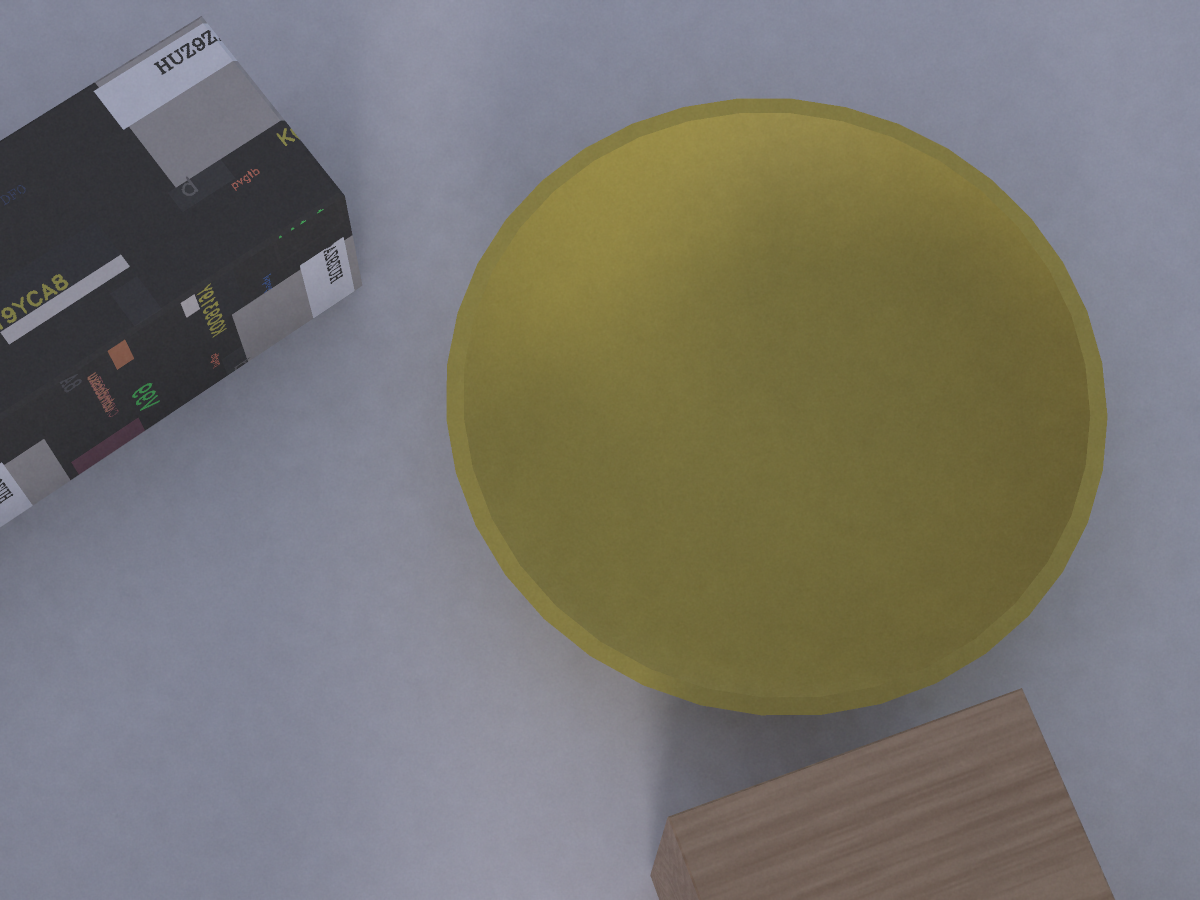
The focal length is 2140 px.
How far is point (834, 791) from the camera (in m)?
0.314
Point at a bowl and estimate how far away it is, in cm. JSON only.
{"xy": [776, 406], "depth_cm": 39.1}
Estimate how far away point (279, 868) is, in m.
0.365
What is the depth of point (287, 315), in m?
0.390
